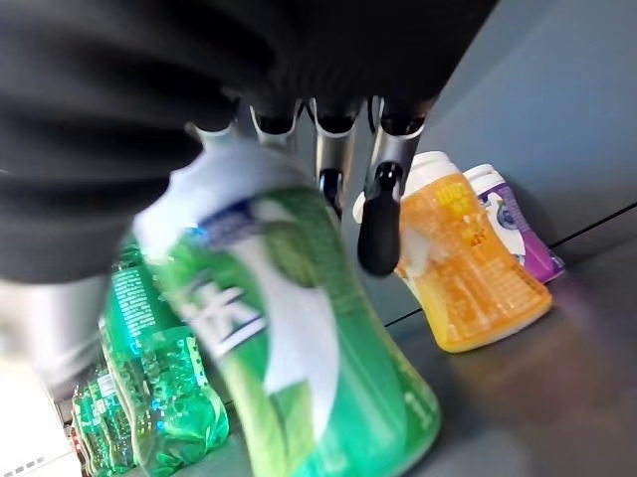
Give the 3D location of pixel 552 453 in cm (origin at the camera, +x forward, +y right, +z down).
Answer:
(5.3, 4.2, 3.4)

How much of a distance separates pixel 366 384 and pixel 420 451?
1.8 cm

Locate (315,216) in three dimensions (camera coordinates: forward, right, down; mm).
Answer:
(82, 3, -10)

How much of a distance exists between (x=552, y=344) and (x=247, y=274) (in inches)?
3.74

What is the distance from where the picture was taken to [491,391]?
8.6 cm

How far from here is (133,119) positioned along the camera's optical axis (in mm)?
52

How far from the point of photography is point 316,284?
3.00 inches

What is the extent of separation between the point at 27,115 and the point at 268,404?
68 millimetres

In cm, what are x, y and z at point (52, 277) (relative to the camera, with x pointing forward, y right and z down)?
(6.7, -5.3, 0.5)

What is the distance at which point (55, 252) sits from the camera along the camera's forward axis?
0.063m

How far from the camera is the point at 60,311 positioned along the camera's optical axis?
0.071 m

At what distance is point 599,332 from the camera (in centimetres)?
8.8

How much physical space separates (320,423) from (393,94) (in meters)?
0.074

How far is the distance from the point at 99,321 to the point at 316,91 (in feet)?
0.248

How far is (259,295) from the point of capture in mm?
75

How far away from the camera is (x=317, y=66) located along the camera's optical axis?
0.059 meters

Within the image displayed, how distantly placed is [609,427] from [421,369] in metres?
0.091

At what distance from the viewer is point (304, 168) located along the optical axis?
3.42 inches

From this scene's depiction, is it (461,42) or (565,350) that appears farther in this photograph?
(565,350)

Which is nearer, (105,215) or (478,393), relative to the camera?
(105,215)
